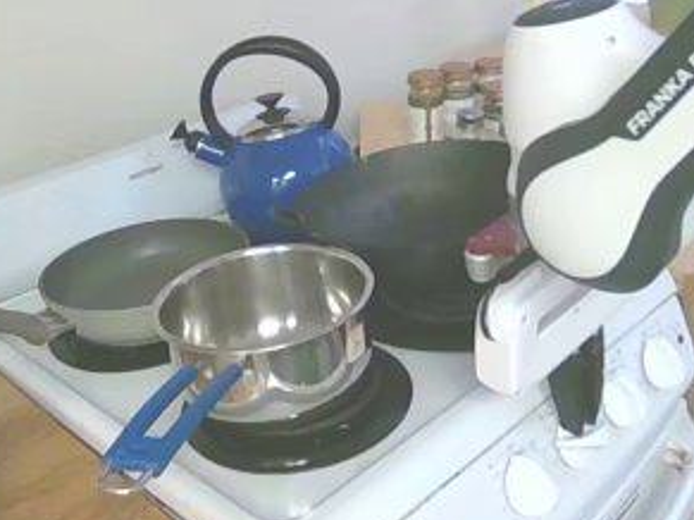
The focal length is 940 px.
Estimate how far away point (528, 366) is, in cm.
64.7
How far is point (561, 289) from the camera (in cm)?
65.5
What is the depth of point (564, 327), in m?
0.670
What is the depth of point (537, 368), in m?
0.657
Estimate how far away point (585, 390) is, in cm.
73.0
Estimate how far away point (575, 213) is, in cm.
49.7
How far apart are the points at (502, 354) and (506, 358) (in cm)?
0.4
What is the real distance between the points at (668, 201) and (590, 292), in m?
0.228
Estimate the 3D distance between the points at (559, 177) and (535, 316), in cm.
16.7
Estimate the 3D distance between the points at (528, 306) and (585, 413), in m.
0.162
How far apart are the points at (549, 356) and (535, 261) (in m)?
0.073
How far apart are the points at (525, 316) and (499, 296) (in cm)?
2.2
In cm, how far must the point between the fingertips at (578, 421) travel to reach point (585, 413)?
2.0
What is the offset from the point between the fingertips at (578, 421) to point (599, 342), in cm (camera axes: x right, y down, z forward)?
1.0, -6.9, -2.9
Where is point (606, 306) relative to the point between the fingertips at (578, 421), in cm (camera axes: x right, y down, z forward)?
1.0, -9.9, -5.0
